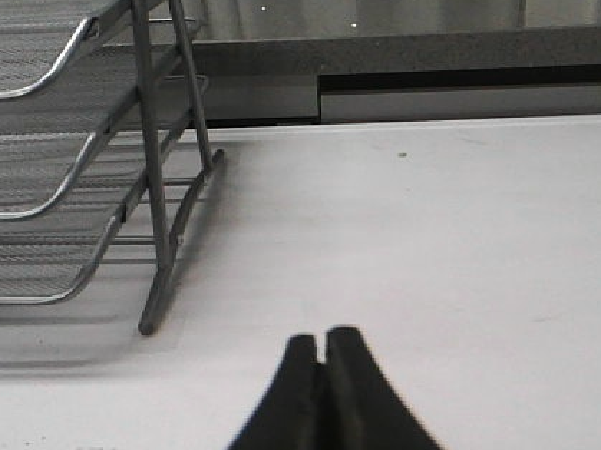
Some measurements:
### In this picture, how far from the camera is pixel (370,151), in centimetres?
69.0 centimeters

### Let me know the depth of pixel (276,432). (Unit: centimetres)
8.3 centimeters

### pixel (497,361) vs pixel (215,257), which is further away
pixel (215,257)

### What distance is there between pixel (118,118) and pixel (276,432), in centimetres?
37.3 centimeters

